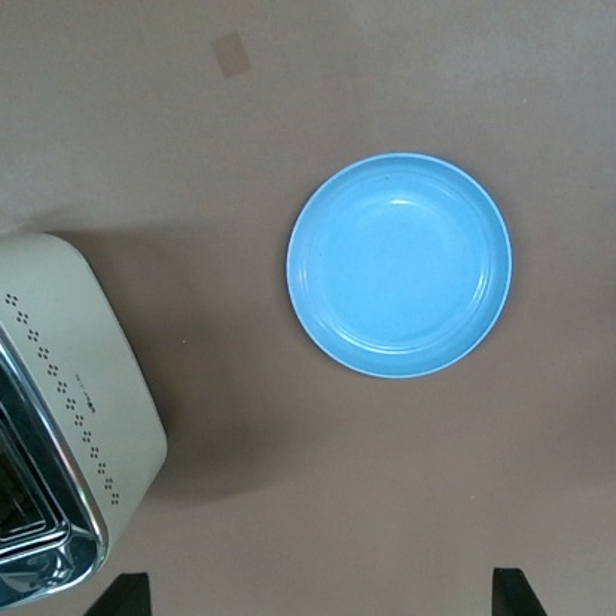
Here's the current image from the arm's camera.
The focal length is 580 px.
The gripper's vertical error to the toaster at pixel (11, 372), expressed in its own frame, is 0.039 metres up.
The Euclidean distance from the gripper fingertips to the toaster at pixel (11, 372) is 0.291 metres.
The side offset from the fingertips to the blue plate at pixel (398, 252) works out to 0.042 metres right.
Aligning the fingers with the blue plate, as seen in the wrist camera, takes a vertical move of 0.131 metres up.
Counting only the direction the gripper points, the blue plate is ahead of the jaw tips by 0.367 metres.
